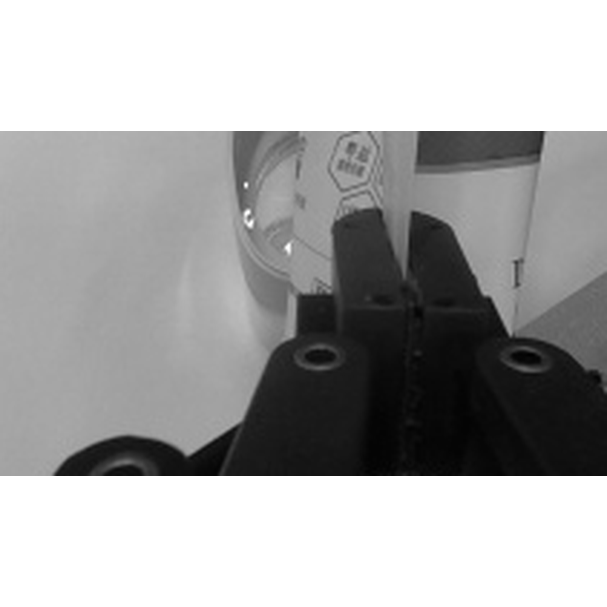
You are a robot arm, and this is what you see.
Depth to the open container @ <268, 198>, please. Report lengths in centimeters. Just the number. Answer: 20.8
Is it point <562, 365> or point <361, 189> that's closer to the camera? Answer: point <562, 365>
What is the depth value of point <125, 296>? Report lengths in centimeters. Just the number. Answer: 29.0
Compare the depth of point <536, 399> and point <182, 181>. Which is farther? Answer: point <182, 181>
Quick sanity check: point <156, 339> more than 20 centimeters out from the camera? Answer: yes
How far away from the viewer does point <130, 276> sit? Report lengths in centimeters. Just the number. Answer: 29.3
